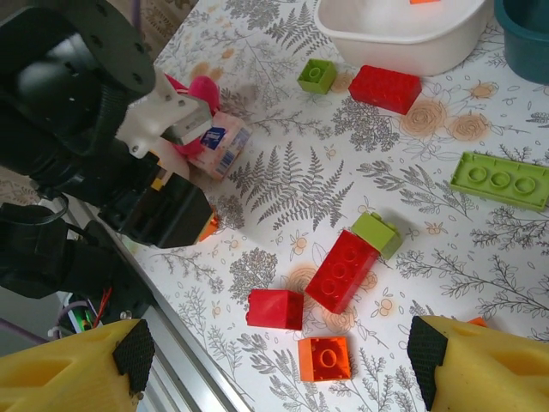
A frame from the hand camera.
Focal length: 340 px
Prompt: Would shifting the square red brick seen at (276,309) to the left, in the camera's view, reduce its clearance from the flat lime green plate brick seen at (502,180)?
Response: No

Prompt: Sweeping your eyes right to left across the picture, which one do you see second, the small orange brick seen at (324,358) or the flat lime green plate brick seen at (502,180)?
Response: The small orange brick

Prompt: Was the camera aimed too far left to have the broad red brick seen at (386,88) centred?
Response: Yes

Prompt: Would the test x < width / 2 evaluate to true for the broad red brick seen at (386,88)?
Response: No

Prompt: Scanning this image right to left, as in Arabic, would you reach the small lime green brick seen at (377,233) after or before the centre?
Response: Before

Prompt: A gripper heading camera-left to come level with the long red brick seen at (343,270) halts here. Which error is this, stopped short or overshot?
Response: Overshot

